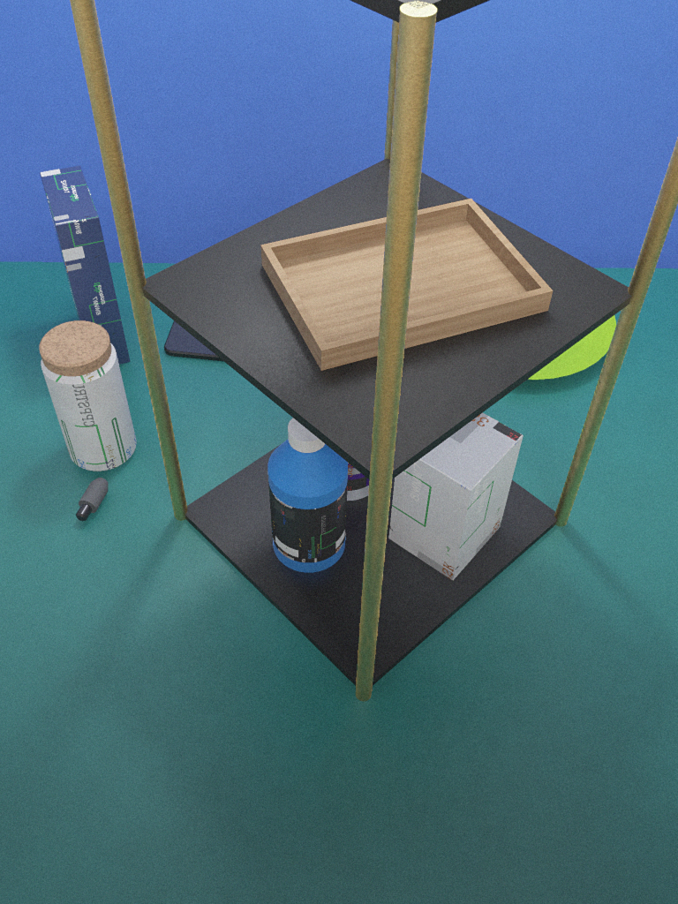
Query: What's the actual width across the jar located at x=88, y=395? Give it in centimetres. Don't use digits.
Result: six centimetres
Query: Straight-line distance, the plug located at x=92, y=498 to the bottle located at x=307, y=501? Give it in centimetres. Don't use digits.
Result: twenty-three centimetres
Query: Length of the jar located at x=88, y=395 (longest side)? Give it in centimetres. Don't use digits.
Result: fifteen centimetres
